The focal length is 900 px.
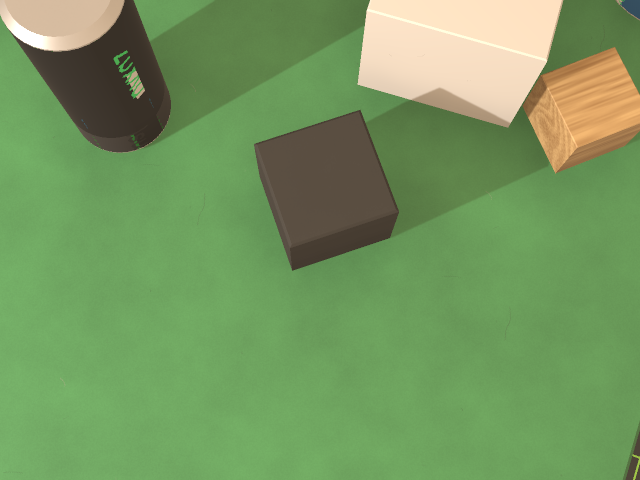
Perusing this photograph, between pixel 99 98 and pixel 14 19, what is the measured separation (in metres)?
0.061

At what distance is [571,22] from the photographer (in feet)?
1.691

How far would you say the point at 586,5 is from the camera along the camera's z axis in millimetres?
518

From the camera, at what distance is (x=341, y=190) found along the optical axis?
0.433m

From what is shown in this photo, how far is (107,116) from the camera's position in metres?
0.439

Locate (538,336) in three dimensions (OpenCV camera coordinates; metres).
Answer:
(0.114, 0.050, 0.473)

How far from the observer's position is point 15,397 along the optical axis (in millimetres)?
463

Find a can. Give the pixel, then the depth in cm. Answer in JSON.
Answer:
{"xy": [95, 67], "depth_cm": 38.9}

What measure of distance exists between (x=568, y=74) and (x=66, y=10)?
249 millimetres

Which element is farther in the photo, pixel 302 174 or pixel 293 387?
pixel 293 387

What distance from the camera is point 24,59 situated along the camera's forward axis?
50.7 centimetres

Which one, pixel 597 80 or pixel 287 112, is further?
pixel 287 112

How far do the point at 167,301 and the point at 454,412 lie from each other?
0.160 m

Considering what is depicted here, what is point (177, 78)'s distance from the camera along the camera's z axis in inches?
19.88

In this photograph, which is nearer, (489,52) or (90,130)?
(489,52)

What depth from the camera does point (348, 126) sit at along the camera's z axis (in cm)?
44.1

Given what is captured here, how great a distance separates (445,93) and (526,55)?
0.071m

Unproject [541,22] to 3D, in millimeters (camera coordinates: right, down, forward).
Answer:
(103, -101, 420)
